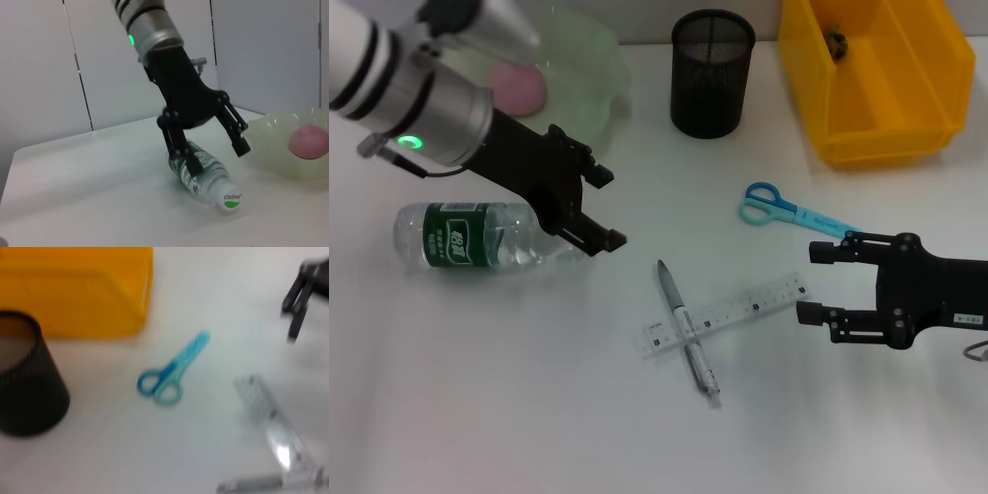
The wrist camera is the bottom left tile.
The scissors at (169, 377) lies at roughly 35.5 cm from the camera.
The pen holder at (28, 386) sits 26.3 cm from the camera.
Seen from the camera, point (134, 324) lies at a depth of 36.9 cm.
